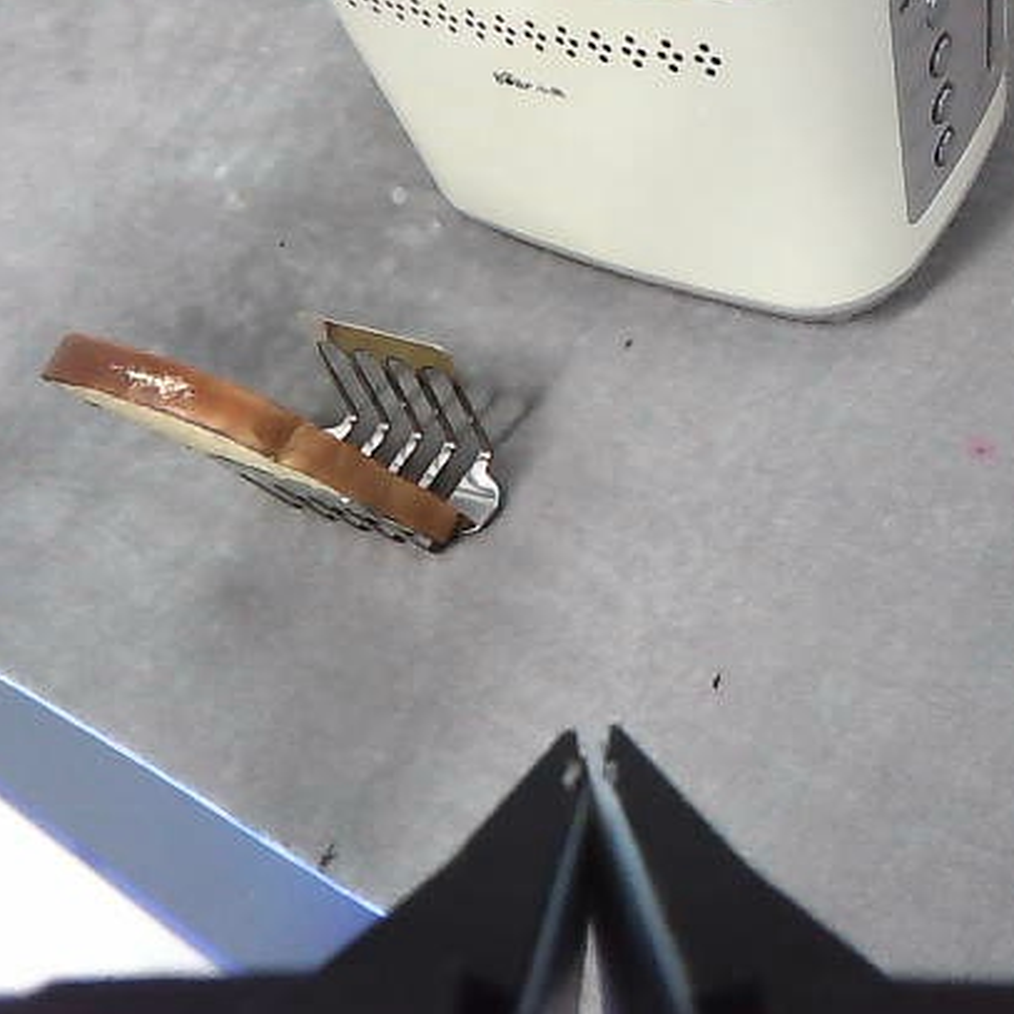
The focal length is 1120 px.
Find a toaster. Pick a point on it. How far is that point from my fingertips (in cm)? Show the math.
Where the fingertips would meet: at (602, 811), depth ≈ 12.3 cm
Toaster: at (758, 128), depth ≈ 36.9 cm
Forward = object depth - fingertip depth = 36.9 - 12.3 = 24.6 cm
Right of the fingertips ≈ 5.3 cm
Down from the fingertips ≈ -16.6 cm
Distance = sqrt(forward^2 + right^2 + down^2) = sqrt(24.6^2 + 5.3^2 + (-16.6)^2) = 30.1 cm
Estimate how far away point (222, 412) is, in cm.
37.0
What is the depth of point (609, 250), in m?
0.487
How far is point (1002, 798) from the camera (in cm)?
36.6
